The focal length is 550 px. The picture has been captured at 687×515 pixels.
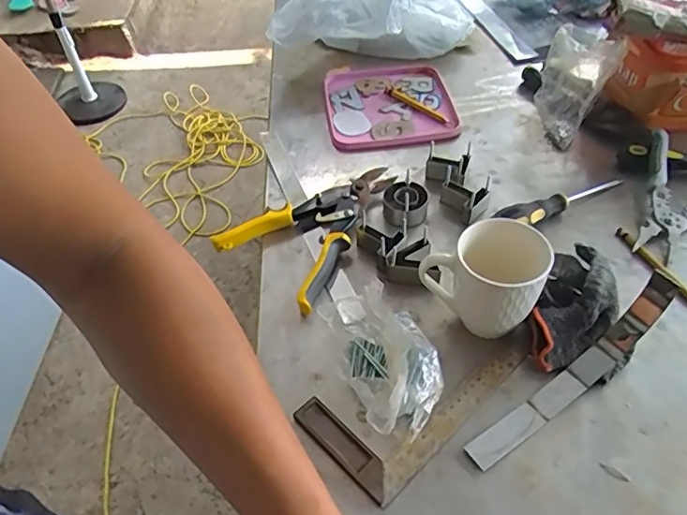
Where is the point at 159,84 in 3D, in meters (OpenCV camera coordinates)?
(-0.768, -0.723, 2.300)

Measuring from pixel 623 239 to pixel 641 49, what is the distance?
0.269 meters

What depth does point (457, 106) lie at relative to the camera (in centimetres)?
82.3

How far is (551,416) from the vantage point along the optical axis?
498mm

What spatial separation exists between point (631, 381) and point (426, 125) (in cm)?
43.6

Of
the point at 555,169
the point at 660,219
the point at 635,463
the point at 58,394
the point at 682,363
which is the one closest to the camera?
the point at 635,463

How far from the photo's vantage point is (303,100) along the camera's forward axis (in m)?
0.861

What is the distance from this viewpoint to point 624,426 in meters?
0.494

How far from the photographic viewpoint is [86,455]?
1.268m

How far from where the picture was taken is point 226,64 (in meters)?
2.440

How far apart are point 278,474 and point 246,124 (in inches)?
72.74

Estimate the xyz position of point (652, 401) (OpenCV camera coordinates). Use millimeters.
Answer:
(286, 133, 509)

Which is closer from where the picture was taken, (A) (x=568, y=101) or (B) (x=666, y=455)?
(B) (x=666, y=455)

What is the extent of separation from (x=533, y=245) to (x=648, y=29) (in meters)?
0.397

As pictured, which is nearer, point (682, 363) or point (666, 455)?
point (666, 455)

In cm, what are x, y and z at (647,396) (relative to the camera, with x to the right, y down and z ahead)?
(28.3, 13.0, 51.3)

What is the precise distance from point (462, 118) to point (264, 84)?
1550 mm

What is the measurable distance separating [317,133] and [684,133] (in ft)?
1.738

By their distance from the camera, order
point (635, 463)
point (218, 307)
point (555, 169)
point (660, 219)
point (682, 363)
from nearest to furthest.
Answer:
point (218, 307) → point (635, 463) → point (682, 363) → point (660, 219) → point (555, 169)

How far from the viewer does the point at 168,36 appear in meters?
2.658

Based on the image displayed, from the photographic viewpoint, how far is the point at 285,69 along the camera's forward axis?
2.969 feet

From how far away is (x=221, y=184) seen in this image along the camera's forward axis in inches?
75.35

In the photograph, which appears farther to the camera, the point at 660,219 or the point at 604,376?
the point at 660,219
